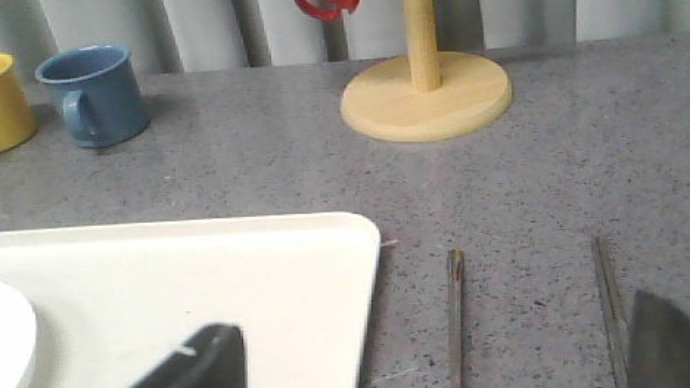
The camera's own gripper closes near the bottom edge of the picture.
Input: How far to go forward till I'm level with the tray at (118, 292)? Report lengths in metres.
Output: 0.297 m.
Input: distance left right from fingers to the tray? Report lengths in metres.
Output: Left 0.196 m.
